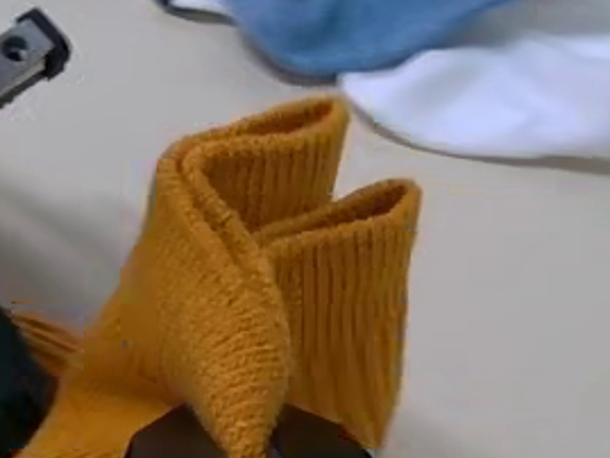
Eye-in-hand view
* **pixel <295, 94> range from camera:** 269 millimeters
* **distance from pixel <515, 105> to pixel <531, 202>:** 31 millimeters
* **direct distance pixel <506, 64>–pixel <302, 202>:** 167 millimeters
